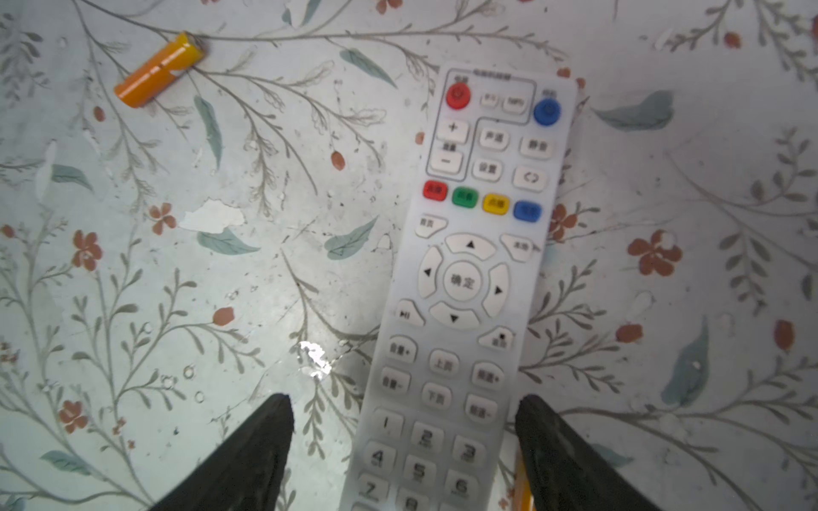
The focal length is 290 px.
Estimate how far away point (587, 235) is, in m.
0.110
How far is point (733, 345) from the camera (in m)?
0.103
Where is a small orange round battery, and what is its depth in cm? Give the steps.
Position in the image: (156, 71)
Endpoints: (123, 101), (195, 42)
Size in the image = sqrt((195 - 123)**2 + (101 - 42)**2) = 93 px
Real size ~ 4.3 cm
Depth = focal length * real size / size in the image = 290 * 4.3 / 93 = 13.4 cm
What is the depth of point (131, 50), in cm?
14.2
